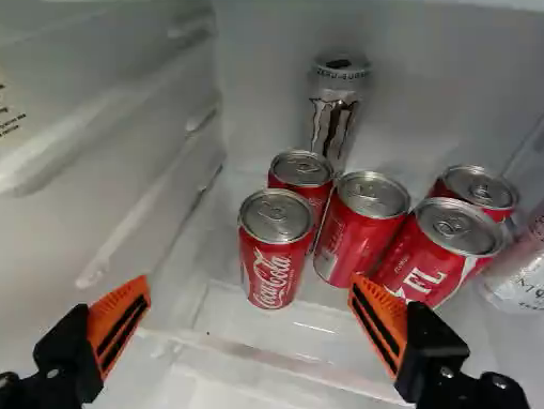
How wide is the red can at (274, 264), so I know how far to open the claw? -> 5 cm
which is nearer, the tall silver can at (332, 114) or the red can at (274, 264) -> The red can
Depth of the fridge at (151, 161) from the viewer? -> 23 cm
